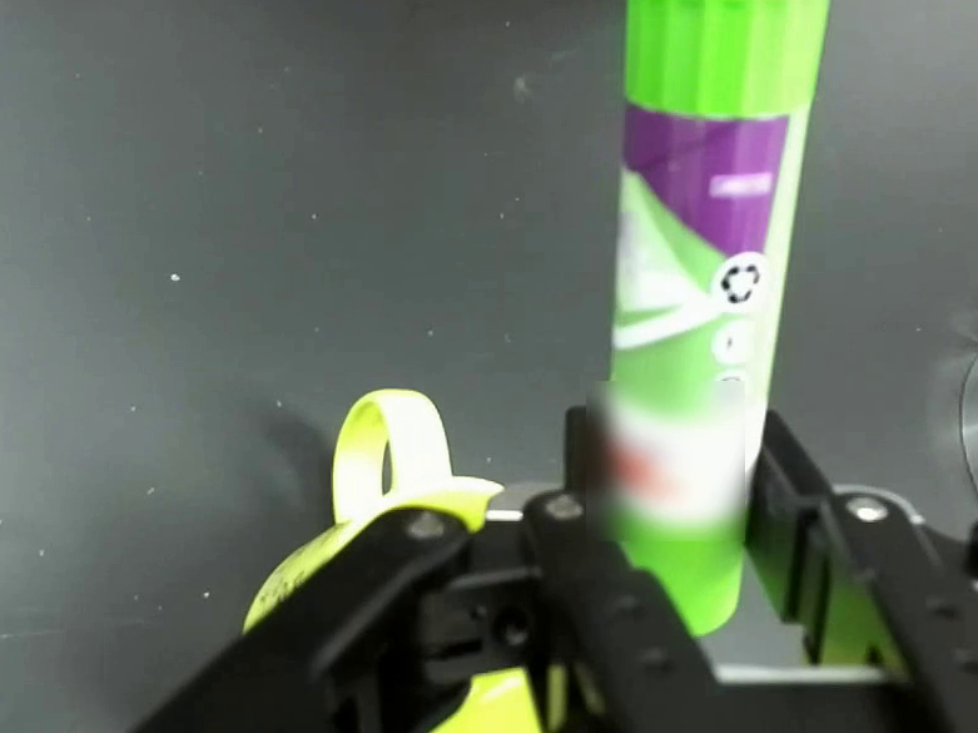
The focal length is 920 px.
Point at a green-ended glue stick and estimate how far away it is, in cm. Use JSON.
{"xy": [724, 19], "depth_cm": 11.4}
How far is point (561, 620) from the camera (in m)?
0.099
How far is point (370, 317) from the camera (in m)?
0.369
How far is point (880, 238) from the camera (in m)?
0.526
